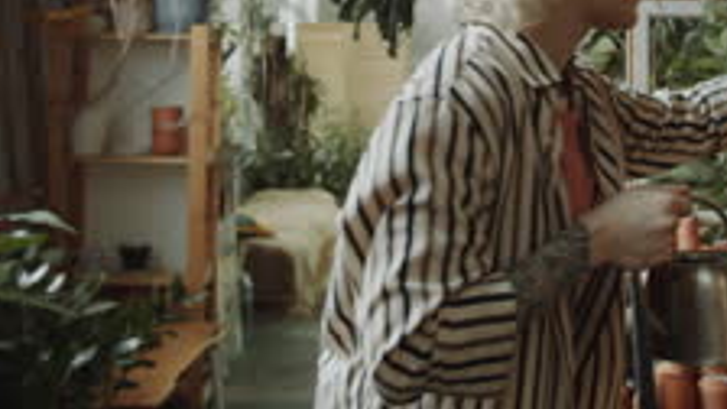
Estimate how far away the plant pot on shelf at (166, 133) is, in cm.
417.2
